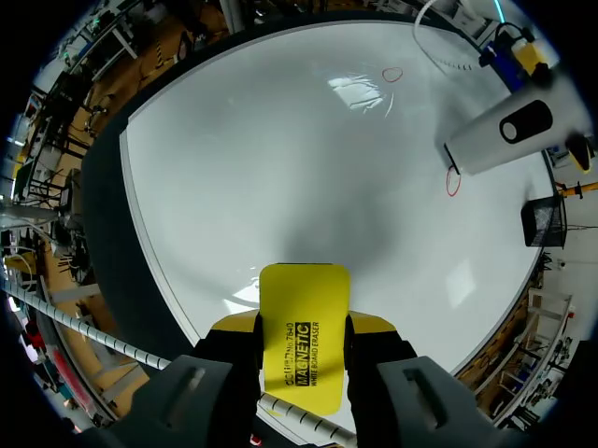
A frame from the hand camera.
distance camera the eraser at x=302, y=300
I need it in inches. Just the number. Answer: 3.6
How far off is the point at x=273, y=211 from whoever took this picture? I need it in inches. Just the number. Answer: 6.8
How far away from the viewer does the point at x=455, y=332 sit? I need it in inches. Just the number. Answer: 6.7
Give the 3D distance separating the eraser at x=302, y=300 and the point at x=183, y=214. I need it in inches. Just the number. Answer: 6.0
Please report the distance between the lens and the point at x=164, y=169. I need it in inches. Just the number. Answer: 6.8
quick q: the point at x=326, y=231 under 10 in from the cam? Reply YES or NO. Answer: YES.
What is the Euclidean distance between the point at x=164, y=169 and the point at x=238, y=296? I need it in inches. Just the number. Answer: 6.3
